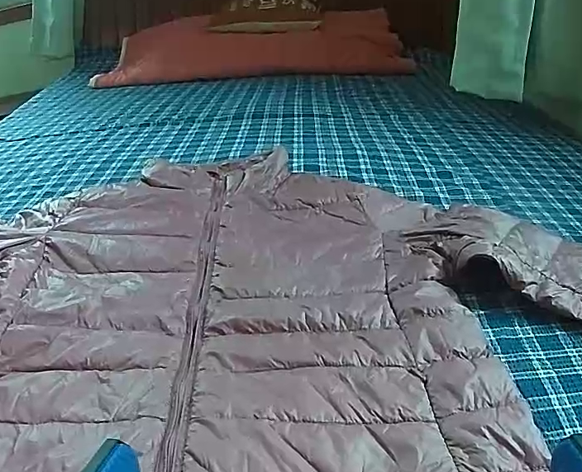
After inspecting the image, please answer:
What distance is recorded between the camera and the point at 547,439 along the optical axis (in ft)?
1.02

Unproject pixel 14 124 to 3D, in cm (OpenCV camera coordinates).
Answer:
(-72.2, -31.0, 116.4)

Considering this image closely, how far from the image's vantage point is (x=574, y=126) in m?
1.04

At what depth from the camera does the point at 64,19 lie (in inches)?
65.74

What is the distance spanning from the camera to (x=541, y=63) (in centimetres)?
93.9

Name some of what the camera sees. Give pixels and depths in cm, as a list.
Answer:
- orange pillow (255,50): 147.8 cm
- zipper (180,402): 33.9 cm

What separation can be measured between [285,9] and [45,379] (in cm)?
143.0

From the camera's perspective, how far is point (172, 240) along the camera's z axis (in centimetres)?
54.6

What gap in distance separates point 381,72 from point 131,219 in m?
1.12

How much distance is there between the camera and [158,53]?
153.3cm

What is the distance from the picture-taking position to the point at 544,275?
0.46 metres

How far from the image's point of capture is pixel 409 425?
1.043 ft

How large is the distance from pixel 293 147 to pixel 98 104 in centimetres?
70.7

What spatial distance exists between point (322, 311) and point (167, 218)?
248mm

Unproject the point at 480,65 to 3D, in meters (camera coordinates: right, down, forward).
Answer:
(0.374, -0.359, 0.945)

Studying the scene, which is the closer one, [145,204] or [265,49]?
[145,204]

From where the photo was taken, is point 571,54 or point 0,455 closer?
point 0,455

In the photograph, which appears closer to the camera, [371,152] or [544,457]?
[544,457]
